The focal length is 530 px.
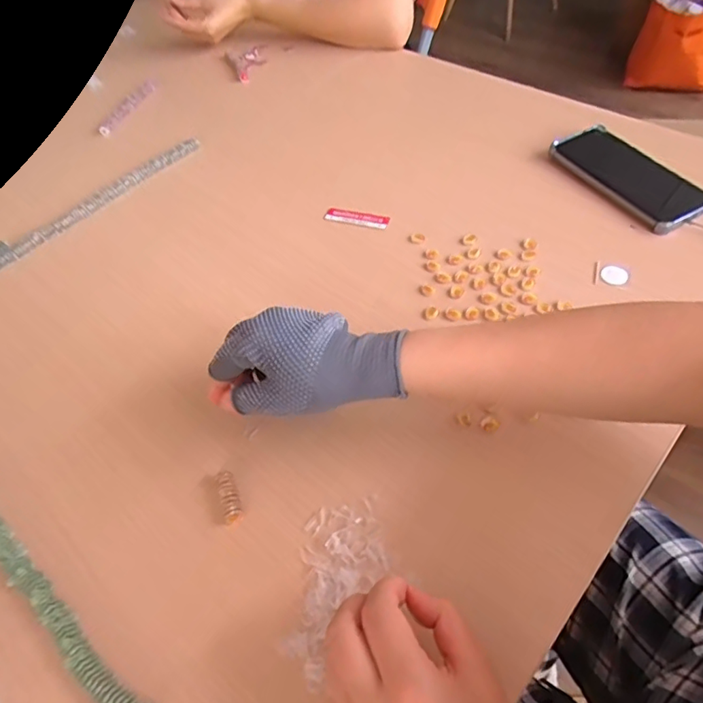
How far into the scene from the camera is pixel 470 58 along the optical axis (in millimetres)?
2444

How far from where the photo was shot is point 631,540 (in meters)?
0.541

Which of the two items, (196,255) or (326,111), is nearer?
(196,255)

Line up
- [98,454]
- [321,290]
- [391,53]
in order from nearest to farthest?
[98,454], [321,290], [391,53]

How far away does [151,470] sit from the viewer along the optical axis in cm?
41.8

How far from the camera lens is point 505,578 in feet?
1.138

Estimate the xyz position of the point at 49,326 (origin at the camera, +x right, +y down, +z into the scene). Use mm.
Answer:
(-294, -24, 515)

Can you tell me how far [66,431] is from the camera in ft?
1.447

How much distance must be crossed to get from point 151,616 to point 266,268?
12.84 inches

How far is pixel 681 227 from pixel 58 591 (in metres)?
0.610

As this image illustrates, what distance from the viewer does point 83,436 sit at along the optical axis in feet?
1.436

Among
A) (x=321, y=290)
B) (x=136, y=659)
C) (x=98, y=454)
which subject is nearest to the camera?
(x=136, y=659)

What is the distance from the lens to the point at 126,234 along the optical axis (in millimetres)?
584

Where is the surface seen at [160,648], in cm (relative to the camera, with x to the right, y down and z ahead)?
(-12.3, 19.1, 34.2)

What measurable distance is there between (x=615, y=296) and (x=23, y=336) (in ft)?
1.843

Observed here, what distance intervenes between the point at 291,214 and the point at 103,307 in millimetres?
218

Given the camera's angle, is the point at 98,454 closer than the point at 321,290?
Yes

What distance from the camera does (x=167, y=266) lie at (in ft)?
1.817

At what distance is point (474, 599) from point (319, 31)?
0.806m

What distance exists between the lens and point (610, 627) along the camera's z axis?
51.3cm

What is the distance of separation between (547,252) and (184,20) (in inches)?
26.96

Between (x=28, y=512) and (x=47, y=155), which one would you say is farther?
(x=47, y=155)

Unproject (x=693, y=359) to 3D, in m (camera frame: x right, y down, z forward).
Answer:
(0.188, 0.005, 0.290)
